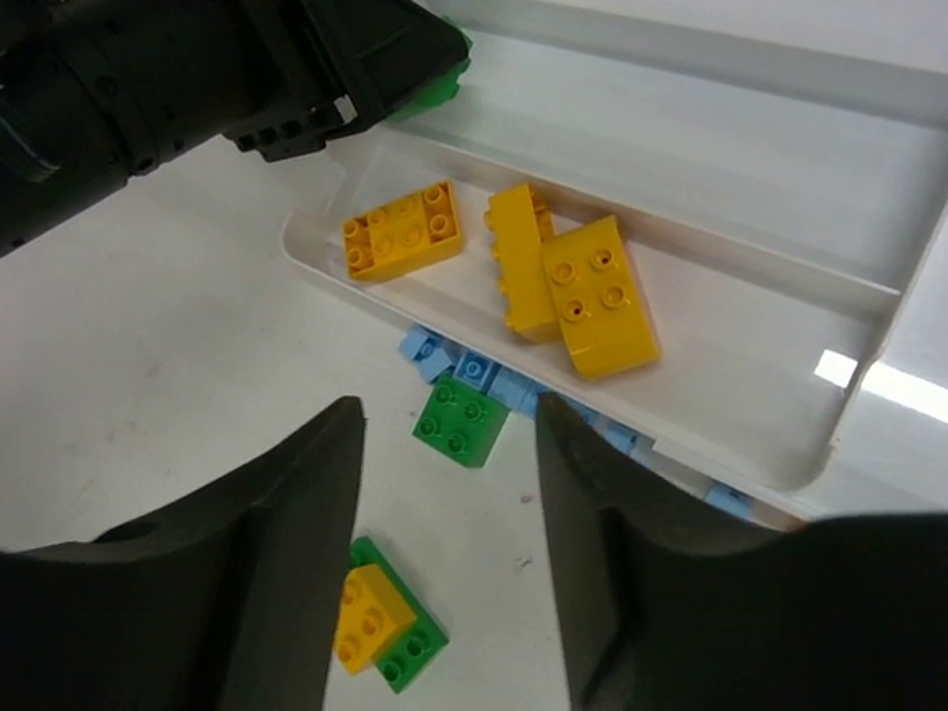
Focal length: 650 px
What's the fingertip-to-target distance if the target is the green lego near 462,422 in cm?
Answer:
13.6 cm
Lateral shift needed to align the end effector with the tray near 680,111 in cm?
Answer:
10.0 cm right
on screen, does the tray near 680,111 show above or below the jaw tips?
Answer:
above
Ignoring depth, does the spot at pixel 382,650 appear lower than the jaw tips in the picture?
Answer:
yes
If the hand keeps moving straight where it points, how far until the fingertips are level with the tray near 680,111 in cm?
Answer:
17.6 cm
